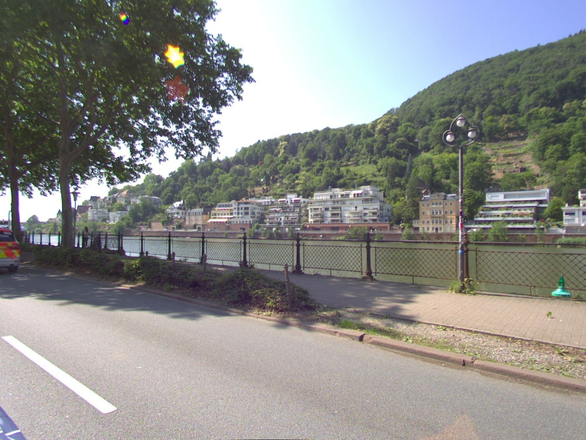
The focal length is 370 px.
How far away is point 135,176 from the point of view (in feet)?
93.7

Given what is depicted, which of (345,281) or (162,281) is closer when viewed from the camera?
(162,281)

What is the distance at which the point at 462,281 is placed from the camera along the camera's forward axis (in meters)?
8.31

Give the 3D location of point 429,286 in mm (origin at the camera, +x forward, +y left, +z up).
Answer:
(9167, -3344, -1595)

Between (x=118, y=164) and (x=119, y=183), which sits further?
(x=119, y=183)

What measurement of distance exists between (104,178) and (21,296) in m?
27.1

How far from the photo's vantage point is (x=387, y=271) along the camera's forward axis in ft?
32.6

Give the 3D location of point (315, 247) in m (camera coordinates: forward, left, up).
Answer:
(11.44, -0.70, -0.83)

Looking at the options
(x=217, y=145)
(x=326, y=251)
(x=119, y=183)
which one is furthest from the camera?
(x=119, y=183)

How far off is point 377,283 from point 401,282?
859 millimetres

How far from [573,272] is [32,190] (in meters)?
57.2

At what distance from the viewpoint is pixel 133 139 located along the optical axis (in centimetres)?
2421

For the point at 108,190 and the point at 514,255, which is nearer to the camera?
the point at 514,255

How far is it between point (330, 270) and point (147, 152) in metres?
19.4

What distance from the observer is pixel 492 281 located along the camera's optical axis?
332 inches

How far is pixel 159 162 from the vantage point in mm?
24550

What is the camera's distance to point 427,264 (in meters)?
9.35

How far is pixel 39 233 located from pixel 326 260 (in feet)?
107

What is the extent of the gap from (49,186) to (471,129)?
134 ft

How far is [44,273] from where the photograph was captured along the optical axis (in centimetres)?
1300

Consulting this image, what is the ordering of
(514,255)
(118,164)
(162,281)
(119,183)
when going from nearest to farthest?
1. (514,255)
2. (162,281)
3. (118,164)
4. (119,183)

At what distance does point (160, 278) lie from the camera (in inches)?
378

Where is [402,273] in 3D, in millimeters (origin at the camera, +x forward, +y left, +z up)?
(9801, -2871, -1368)
